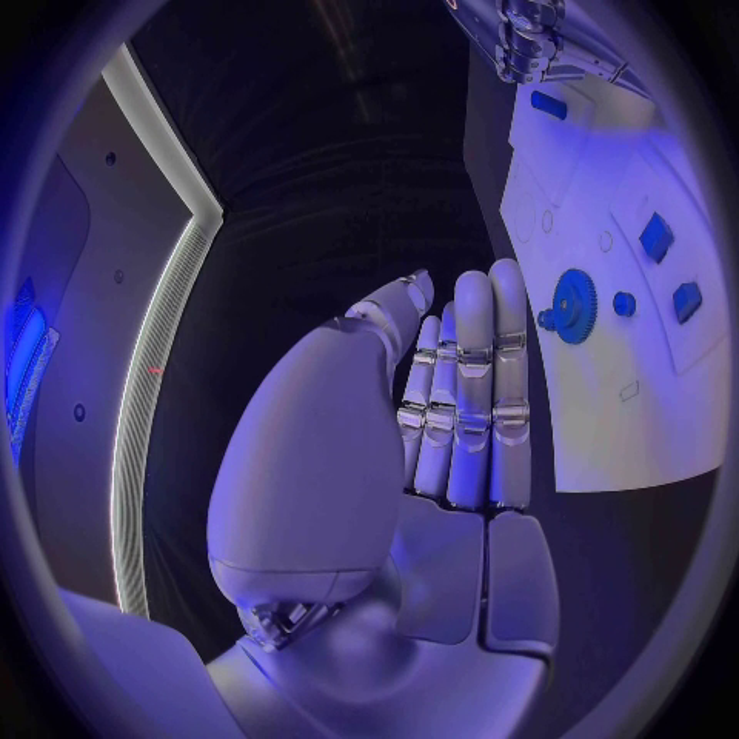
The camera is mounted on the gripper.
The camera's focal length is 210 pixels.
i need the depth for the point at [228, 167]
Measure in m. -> around 0.983 m
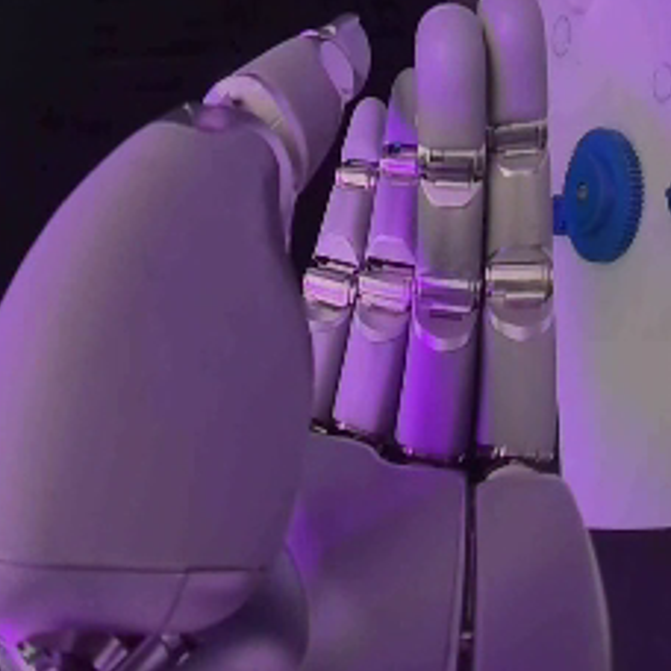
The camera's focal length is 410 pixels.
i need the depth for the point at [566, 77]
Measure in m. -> around 0.232 m
